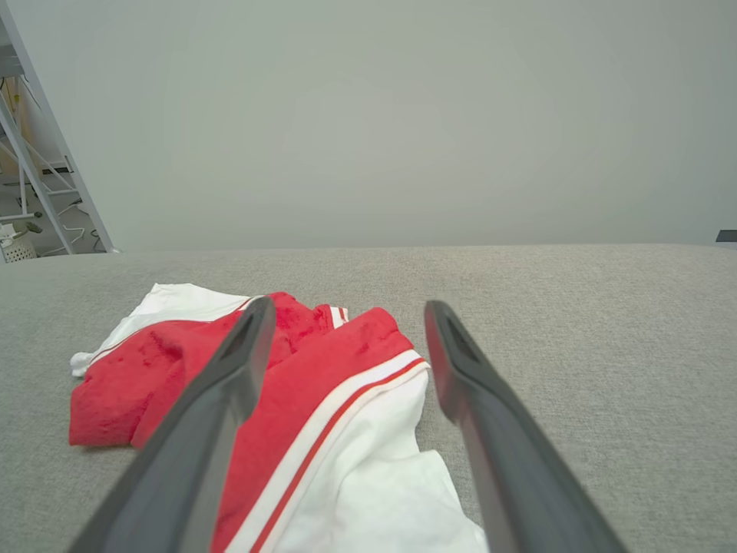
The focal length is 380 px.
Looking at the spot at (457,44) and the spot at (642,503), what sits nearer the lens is the spot at (642,503).
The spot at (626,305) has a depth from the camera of 32.6 centimeters.
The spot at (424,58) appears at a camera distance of 52.3 centimeters.
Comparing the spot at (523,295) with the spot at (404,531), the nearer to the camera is the spot at (404,531).
